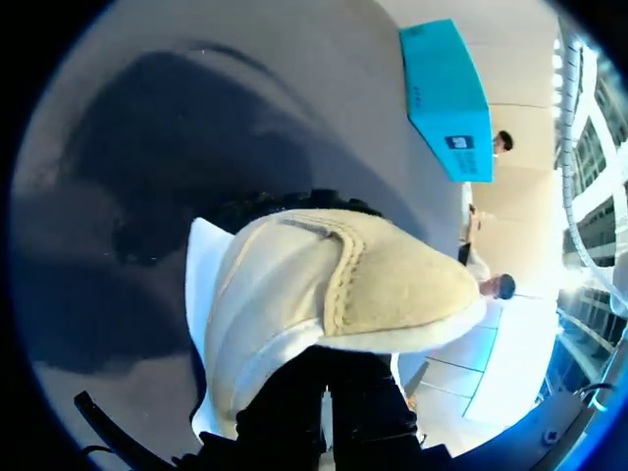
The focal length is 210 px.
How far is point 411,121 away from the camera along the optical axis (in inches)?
11.24

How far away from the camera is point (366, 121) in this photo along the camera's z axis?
0.646 feet

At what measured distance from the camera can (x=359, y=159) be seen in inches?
7.64

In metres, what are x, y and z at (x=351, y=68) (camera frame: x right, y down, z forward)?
(0.027, -0.195, 0.171)

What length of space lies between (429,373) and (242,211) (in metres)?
2.207

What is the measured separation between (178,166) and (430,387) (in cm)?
225.2

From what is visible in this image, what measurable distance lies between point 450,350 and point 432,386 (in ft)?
1.289

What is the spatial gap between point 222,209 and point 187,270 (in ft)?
0.130

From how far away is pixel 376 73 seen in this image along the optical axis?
206 millimetres

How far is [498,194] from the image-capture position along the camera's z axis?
168.6 centimetres

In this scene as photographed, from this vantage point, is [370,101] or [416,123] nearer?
[370,101]

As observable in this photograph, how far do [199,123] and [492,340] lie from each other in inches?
83.44

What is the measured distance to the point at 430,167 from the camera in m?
0.367

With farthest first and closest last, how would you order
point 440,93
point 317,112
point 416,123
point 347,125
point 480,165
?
point 480,165 → point 416,123 → point 440,93 → point 347,125 → point 317,112

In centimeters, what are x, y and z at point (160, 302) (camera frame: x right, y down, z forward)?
(-9.2, 3.4, 8.3)

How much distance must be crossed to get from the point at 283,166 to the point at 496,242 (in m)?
2.307

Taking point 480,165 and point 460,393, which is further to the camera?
point 460,393

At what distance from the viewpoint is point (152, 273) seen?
0.080 m

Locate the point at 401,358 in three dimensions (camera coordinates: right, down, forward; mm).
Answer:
(166, 263, 388)

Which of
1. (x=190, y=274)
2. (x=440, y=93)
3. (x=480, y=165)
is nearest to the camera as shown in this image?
(x=190, y=274)

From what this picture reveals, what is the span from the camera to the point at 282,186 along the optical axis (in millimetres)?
136

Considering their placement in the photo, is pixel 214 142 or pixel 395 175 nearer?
pixel 214 142

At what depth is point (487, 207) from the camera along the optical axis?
1.769 metres
